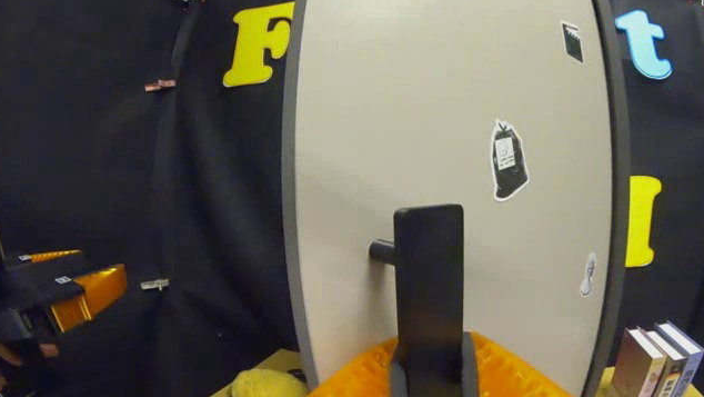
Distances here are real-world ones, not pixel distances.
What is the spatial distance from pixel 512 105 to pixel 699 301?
1.026 meters

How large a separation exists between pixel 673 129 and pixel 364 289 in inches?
37.26

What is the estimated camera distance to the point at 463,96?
0.160 m

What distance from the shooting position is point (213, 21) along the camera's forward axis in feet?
2.962

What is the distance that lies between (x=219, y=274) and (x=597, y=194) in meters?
0.961

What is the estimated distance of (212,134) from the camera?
36.62 inches

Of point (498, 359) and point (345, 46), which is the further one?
point (345, 46)

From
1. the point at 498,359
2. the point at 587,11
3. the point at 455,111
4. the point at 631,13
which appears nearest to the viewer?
the point at 498,359

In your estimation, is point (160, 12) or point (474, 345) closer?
point (474, 345)

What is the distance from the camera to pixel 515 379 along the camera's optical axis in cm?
9.2

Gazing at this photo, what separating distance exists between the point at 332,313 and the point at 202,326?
1.048 metres

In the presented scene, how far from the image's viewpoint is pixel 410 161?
0.481 feet

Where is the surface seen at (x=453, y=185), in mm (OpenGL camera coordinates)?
(46, 7, -158)

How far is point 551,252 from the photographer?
0.218 m

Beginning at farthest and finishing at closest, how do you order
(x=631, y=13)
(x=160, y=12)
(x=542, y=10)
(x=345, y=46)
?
1. (x=160, y=12)
2. (x=631, y=13)
3. (x=542, y=10)
4. (x=345, y=46)

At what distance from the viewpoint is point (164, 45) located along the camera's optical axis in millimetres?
913

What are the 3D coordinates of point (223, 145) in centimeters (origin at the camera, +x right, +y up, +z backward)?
(-36.0, 15.7, -93.1)

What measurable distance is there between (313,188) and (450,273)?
2.30 inches

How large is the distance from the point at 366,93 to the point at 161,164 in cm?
99.6

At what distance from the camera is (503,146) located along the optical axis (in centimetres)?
17.9

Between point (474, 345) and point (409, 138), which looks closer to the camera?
point (474, 345)

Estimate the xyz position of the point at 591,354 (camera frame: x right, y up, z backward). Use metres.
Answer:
(0.251, -0.207, -0.295)

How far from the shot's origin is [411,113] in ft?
0.480
